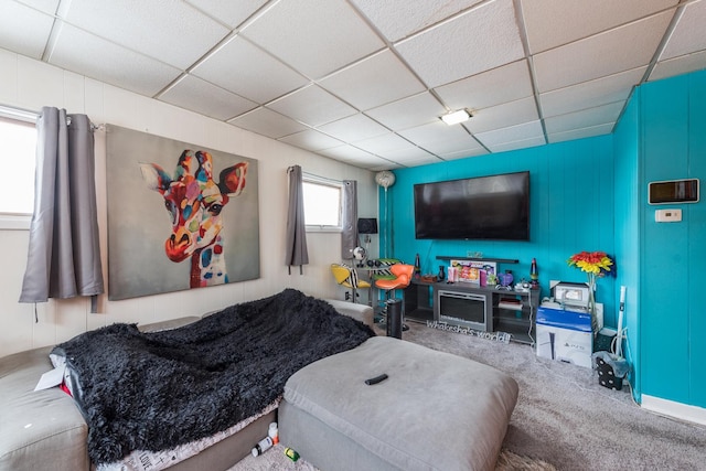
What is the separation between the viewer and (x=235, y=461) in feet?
4.94

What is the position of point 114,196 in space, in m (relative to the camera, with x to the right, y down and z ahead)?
(-1.77, -0.29, 2.08)

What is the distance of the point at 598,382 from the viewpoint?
2.40 metres

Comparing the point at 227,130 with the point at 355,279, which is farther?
the point at 355,279

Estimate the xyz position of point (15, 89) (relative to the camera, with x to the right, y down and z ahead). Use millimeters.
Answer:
(-2079, -898, 1729)

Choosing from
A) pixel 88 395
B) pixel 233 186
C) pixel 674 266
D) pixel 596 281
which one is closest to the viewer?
pixel 88 395

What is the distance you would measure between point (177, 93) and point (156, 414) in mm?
2212

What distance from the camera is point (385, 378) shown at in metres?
1.65

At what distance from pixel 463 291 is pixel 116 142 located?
12.9ft

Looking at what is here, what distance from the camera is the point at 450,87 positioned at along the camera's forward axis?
2.18 meters

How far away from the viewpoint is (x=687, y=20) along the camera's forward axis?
4.84ft

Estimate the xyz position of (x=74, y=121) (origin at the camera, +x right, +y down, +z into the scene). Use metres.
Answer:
(-1.86, -0.76, 1.87)

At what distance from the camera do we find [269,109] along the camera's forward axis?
251 cm

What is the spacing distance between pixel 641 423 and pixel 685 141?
1.95 metres

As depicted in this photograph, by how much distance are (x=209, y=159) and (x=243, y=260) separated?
1.03m

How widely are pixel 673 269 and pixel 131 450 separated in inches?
132

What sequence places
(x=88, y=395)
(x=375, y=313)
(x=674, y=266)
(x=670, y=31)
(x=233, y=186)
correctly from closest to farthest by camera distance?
(x=88, y=395) < (x=670, y=31) < (x=674, y=266) < (x=233, y=186) < (x=375, y=313)

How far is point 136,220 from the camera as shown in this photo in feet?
7.17

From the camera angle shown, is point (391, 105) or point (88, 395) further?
point (391, 105)

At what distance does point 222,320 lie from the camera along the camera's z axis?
94.8 inches

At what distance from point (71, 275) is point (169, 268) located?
2.01 ft

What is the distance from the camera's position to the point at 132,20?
146cm

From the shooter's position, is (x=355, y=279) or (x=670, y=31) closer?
(x=670, y=31)
